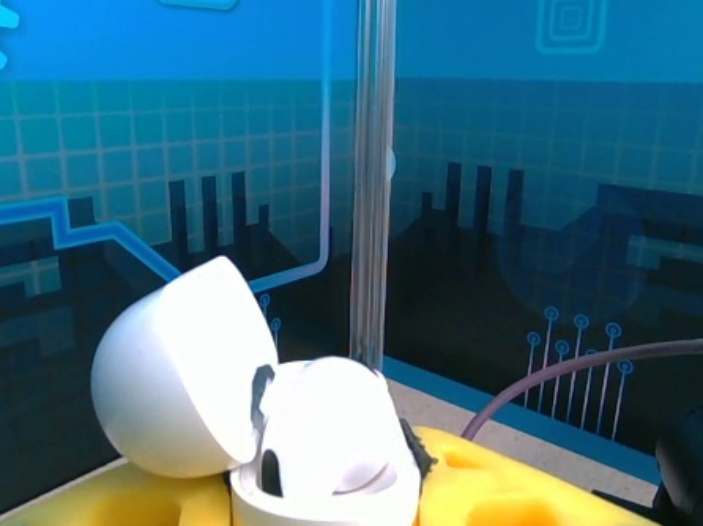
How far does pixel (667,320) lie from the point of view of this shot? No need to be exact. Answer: Pixel (667,320) appears at a camera distance of 679 mm.
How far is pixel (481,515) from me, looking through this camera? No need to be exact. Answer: In camera coordinates, pixel (481,515) has a depth of 70 mm.
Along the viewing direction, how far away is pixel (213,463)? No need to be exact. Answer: The estimated depth of pixel (213,463) from the camera is 61 mm.
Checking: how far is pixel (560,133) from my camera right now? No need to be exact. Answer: As far as I can tell, pixel (560,133) is 709 mm from the camera.
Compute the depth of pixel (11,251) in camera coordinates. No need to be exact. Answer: The z-distance from the camera to pixel (11,251) is 537 mm.
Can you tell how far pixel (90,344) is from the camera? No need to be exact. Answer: The camera's distance to pixel (90,344) comes out to 612 mm.
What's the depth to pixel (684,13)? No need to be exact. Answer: The depth of pixel (684,13) is 604 mm.
